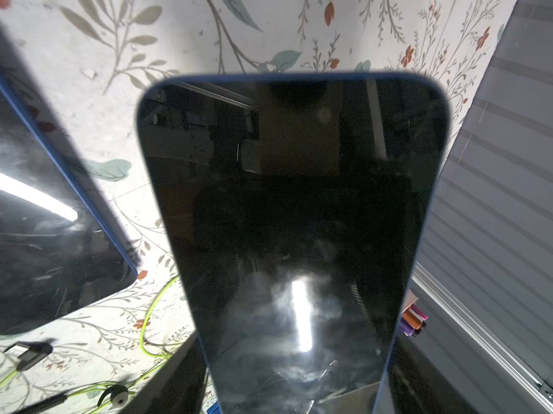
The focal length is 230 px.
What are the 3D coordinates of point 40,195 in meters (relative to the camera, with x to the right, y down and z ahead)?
(-0.107, -0.005, 0.114)

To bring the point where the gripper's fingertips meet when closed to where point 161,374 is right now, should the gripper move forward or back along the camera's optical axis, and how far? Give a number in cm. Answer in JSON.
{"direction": "back", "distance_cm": 2.2}

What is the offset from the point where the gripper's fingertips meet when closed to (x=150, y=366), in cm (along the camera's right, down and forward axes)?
(-14.4, 11.4, 17.1)

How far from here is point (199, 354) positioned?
0.288 ft

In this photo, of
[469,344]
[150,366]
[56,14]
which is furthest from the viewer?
[469,344]

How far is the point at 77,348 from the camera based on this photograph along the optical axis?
0.192m

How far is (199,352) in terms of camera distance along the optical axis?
88mm

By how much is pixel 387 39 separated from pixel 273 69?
0.097 meters

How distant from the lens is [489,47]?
0.247 meters

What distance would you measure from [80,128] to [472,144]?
515 millimetres

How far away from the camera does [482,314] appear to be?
1.907 feet

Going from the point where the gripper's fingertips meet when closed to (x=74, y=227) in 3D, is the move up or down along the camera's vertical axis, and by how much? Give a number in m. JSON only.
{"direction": "up", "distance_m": 0.041}

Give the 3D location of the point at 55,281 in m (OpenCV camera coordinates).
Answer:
(-0.123, 0.039, 0.140)

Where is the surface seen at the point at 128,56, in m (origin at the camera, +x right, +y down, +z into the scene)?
(-0.062, -0.060, 0.103)

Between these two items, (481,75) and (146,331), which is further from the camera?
(481,75)

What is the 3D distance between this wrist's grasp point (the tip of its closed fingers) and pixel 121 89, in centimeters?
12.6

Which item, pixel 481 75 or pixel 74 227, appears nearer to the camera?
pixel 74 227

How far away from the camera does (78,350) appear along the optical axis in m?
0.193

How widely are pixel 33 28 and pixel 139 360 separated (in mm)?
265

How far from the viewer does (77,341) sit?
0.187 m

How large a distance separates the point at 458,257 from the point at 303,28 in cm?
64.2

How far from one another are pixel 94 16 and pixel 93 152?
0.174 ft

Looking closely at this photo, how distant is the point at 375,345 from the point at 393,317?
1.4 centimetres

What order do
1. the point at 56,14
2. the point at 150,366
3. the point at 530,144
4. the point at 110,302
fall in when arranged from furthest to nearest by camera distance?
the point at 530,144
the point at 150,366
the point at 110,302
the point at 56,14

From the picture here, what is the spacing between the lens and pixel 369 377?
0.287ft

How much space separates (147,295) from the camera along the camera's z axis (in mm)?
198
